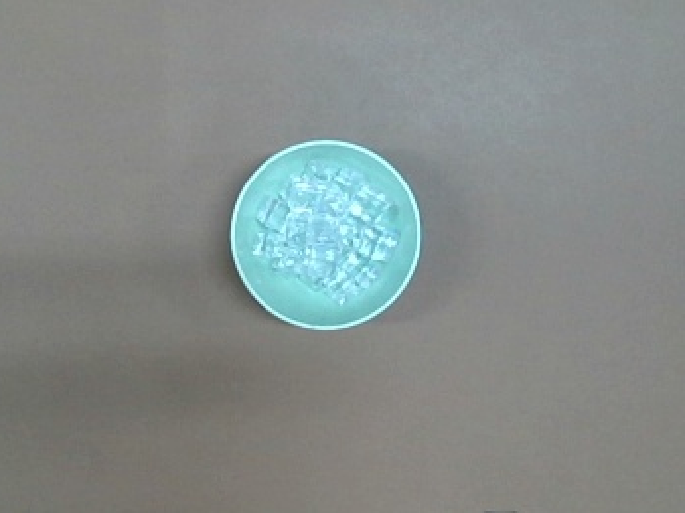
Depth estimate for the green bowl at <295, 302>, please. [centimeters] 56.9 cm
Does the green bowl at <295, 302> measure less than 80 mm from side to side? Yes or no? no
